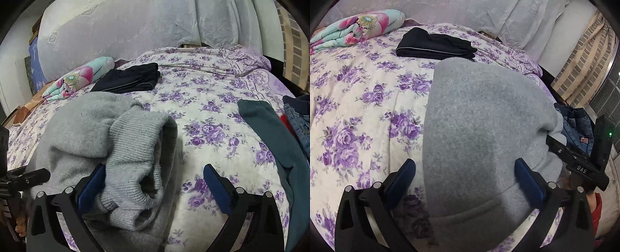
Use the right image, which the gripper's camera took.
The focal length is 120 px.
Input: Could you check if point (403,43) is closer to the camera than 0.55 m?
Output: yes
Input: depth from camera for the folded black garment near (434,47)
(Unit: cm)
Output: The folded black garment near (434,47) sits about 29.7 cm away.
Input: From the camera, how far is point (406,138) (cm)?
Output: Depth: 12.0 cm.
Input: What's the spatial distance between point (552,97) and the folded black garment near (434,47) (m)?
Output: roughly 0.692 m
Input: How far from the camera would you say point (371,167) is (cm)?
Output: Close to 8.2 cm.
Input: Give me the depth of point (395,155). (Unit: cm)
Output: About 10.2 cm.
